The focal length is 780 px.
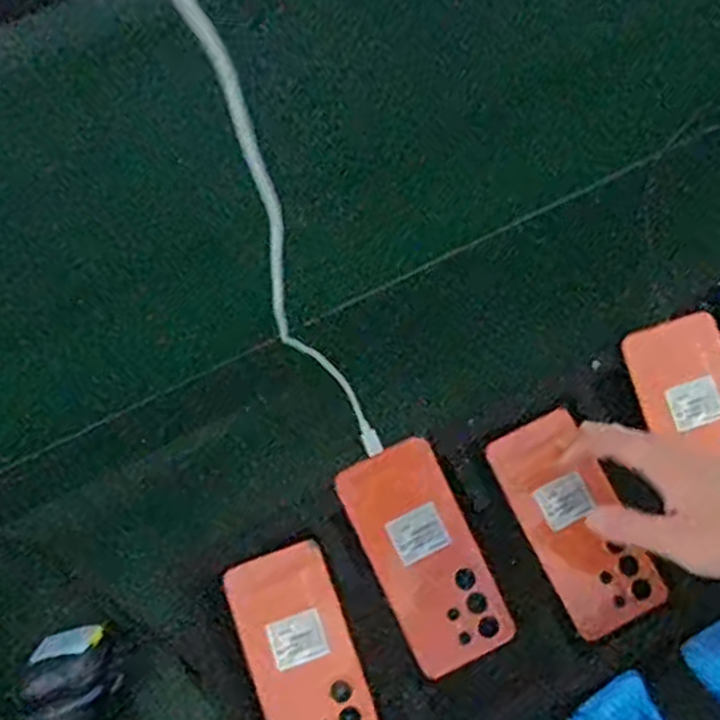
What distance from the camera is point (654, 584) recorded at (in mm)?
564

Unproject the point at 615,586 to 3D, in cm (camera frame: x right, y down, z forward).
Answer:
(19.3, 17.1, 57.0)

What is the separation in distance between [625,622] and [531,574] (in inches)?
3.02

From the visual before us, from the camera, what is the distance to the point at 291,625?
578mm

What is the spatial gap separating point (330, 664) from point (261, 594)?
0.073 m

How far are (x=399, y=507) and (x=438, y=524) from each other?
0.032m

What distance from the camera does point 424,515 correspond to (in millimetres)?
582

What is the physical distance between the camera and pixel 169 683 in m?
0.568

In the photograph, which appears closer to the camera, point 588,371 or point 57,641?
point 57,641

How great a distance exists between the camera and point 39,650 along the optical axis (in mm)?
544

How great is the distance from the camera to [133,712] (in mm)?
553

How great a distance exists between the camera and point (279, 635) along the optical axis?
0.576m

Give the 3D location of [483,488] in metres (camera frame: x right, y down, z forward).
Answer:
(0.096, 0.101, 0.601)

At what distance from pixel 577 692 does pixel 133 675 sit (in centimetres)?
32.0

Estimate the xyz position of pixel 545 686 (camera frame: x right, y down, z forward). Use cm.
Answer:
(13.5, 23.8, 55.1)

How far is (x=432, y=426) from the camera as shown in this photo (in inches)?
24.21

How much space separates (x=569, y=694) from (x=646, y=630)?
7.4cm

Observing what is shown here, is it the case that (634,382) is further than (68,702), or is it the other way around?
(634,382)

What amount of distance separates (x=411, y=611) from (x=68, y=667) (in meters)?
0.243

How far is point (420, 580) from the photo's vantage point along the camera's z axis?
57.5 cm
